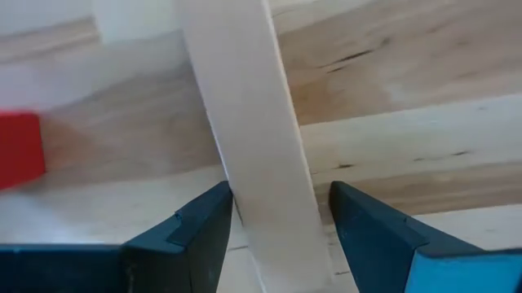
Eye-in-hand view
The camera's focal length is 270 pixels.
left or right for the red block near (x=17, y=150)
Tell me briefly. Left, judging by the image.
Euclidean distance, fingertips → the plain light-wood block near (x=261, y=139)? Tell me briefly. Around 3.0cm to the plain light-wood block near (x=261, y=139).
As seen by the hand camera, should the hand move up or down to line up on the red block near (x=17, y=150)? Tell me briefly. Looks like up.
